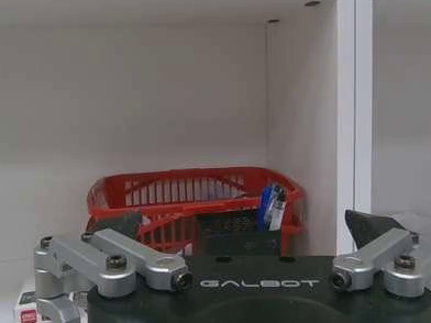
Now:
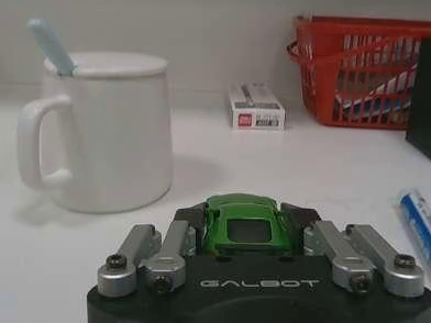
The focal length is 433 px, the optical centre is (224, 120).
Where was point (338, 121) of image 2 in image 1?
hidden
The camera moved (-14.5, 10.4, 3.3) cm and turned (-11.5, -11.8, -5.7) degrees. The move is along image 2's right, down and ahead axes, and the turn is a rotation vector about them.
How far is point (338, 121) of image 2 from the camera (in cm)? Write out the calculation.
Same point in image 1: hidden, so can't triangulate
Depth by eye ≈ 47.7 cm
